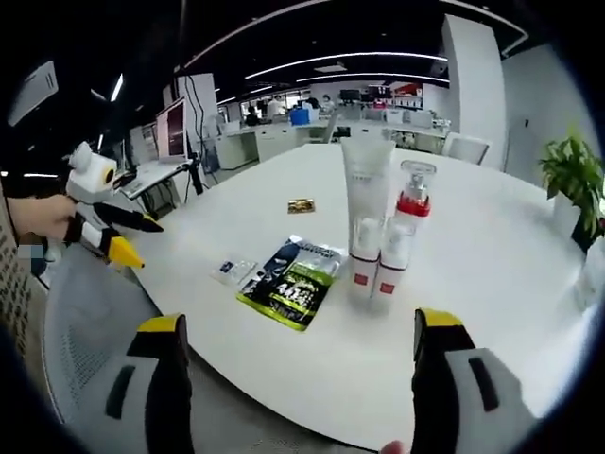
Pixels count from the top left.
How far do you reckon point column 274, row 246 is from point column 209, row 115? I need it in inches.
That's roughly 176.1 in.
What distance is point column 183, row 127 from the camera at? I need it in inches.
I'd say 21.5 in.
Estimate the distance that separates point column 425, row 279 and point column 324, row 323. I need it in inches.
6.5 in or so.
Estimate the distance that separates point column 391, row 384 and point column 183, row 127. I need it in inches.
Around 32.4 in.
